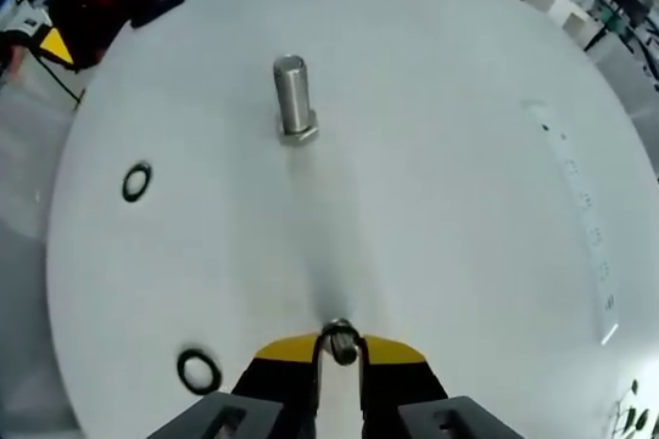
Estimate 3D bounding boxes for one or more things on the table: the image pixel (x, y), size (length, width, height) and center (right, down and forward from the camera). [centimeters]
1. silver metal bolt: [299, 124]; [2.5, 2.3, 6.7]; [-2.1, -7.0, 15.4] cm

